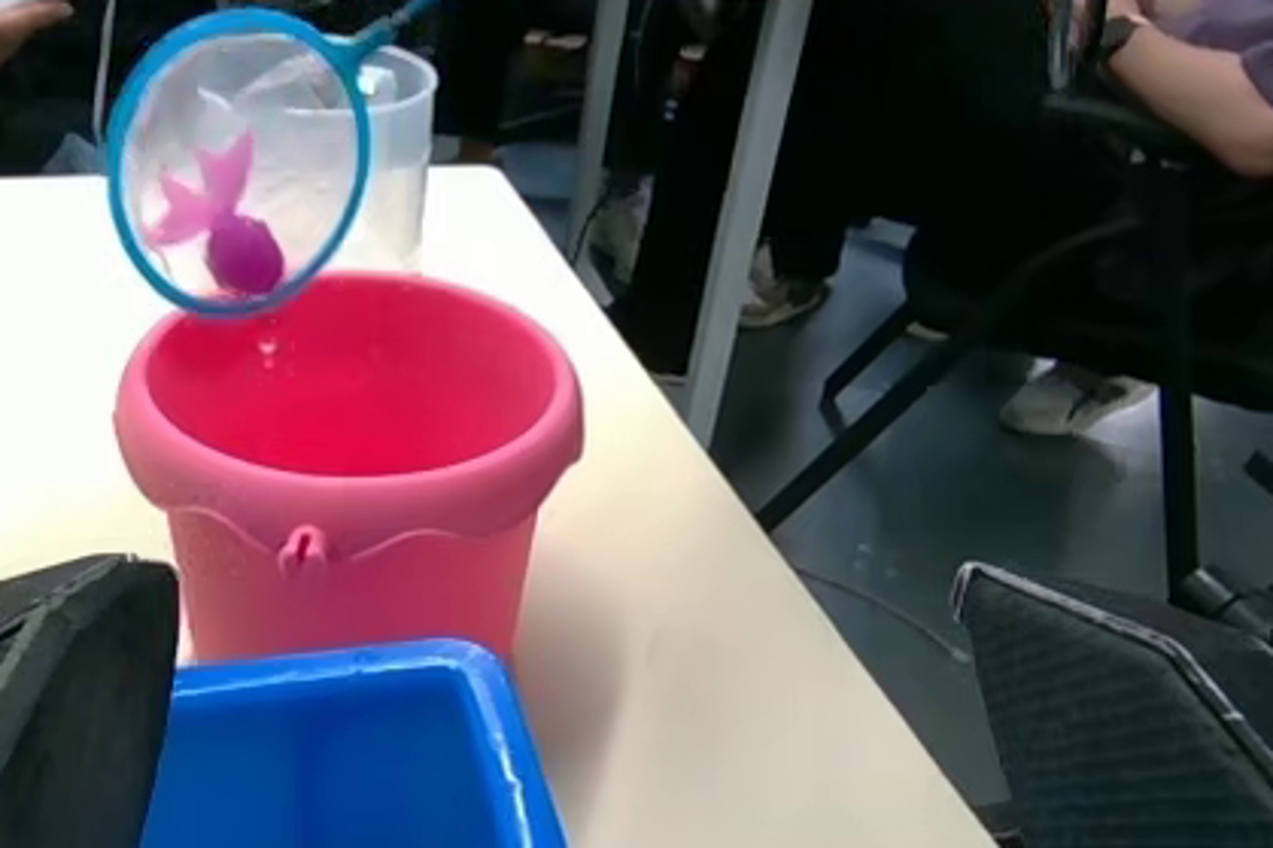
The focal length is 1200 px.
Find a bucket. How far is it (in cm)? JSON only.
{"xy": [305, 533], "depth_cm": 24.1}
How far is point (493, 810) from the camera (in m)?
0.200
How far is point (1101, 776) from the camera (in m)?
0.078
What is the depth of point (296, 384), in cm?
32.6
